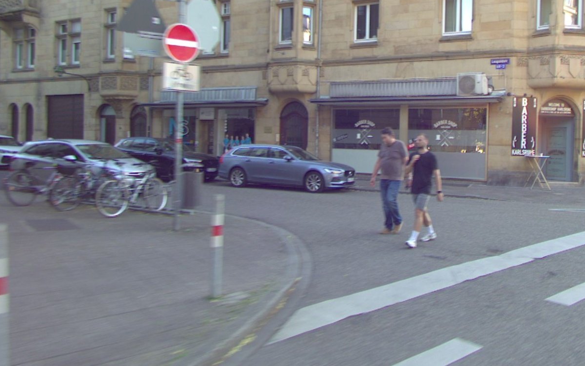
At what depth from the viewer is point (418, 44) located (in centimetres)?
1762

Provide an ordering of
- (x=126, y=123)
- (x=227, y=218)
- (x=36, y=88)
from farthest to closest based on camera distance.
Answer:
(x=36, y=88) → (x=126, y=123) → (x=227, y=218)

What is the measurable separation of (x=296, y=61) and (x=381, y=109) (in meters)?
5.12

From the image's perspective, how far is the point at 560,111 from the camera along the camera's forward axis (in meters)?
16.4

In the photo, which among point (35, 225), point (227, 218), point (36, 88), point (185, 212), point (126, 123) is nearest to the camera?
point (35, 225)

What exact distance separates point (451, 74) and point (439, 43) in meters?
1.17

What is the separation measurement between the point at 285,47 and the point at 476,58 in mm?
7527

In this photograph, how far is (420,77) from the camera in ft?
58.0

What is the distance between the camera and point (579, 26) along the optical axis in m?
15.3

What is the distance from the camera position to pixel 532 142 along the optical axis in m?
16.2

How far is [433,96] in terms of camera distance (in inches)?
649

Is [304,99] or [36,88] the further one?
[36,88]

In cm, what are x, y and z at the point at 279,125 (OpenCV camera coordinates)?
(-52, -244, 2124)

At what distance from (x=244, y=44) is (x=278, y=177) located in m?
8.38

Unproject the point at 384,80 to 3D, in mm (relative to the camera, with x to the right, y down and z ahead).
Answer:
(3573, -3788, 18329)

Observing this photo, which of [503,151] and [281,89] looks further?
[281,89]

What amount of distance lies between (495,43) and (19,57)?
27.9 metres

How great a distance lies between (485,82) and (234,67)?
1107 centimetres

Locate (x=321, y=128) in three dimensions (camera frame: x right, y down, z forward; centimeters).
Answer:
(124, -216, 1992)

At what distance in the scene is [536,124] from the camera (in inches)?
637

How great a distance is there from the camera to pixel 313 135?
2018 centimetres

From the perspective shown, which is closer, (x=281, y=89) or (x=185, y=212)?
(x=185, y=212)

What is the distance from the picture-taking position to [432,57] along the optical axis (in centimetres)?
1739
